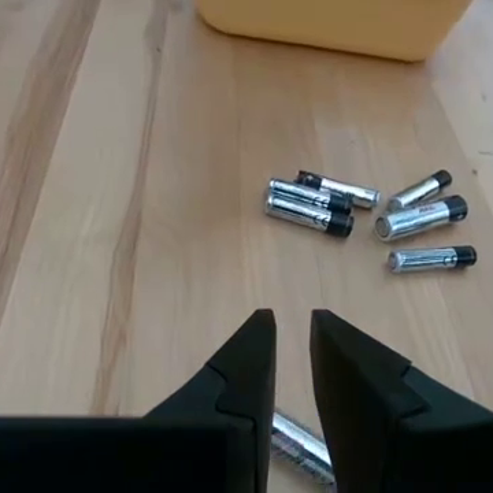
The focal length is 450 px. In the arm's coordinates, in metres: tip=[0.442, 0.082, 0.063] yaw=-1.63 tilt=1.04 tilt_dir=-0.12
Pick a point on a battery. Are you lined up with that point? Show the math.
Battery: pixel (403, 223)
Spot straight below the gripper: (264, 413)
Gap right in the image ≈ 0.067 m
Gap up in the image ≈ 0.089 m
Image right, in the arm's axes = (cos(yaw), sin(yaw)) = (cos(-1.63), sin(-1.63)) = (-0.059, -0.998)
Image up, in the arm's axes = (-sin(yaw), cos(yaw)) = (0.998, -0.059)
Move = gap right × image right + gap up × image up = 0.067 × (-0.059, -0.998) + 0.089 × (0.998, -0.059) = (0.085, -0.072) m
New position = tip + move = (0.442, 0.082) + (0.085, -0.072) = (0.527, 0.010) m
Distance to move = √(0.085² + (-0.072)²) = 0.111 m
Lined up (within 0.02 m)? 0.111 ≥ 0.02, so no
